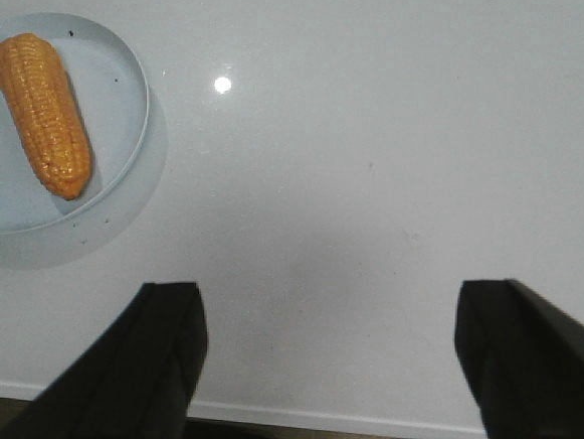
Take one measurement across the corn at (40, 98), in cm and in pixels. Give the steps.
Actual span: about 12.7 cm
Edges: (16, 36), (77, 195)
Span in the image = sqrt((77 - 16)^2 + (195 - 36)^2) = 170 px
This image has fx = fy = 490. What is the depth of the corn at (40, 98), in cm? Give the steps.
Depth = focal length * actual span / span in the image = 490 * 12.7 / 170 = 36.6 cm
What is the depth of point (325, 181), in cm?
37.6
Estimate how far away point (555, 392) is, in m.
0.076
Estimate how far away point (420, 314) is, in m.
0.343
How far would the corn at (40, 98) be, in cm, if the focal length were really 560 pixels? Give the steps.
Depth = focal length * actual span / span in the image = 560 * 12.7 / 170 = 41.8 cm
